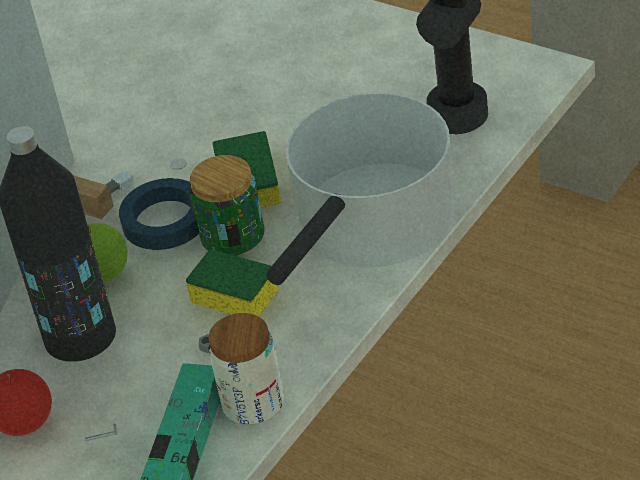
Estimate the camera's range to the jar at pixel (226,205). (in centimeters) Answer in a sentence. Looking through the camera, the jar at pixel (226,205) is about 222 centimeters away.
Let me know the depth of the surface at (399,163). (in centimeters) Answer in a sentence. The camera's distance to the surface at (399,163) comes out to 236 centimeters.
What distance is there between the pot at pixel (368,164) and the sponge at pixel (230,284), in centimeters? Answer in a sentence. In the real scene, the pot at pixel (368,164) and the sponge at pixel (230,284) are separated by 29 centimeters, point to point.
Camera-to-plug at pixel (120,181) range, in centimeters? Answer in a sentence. The z-distance from the camera to the plug at pixel (120,181) is 240 centimeters.
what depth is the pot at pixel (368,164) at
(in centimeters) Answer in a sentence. The pot at pixel (368,164) has a depth from the camera of 237 centimeters.
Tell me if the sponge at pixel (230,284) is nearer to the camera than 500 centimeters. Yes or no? Yes
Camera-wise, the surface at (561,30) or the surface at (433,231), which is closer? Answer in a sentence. For the surface at (561,30) versus the surface at (433,231), closer to the camera is the surface at (433,231).
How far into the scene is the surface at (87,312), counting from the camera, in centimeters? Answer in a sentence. Seen from the camera, the surface at (87,312) lies at a depth of 214 centimeters.
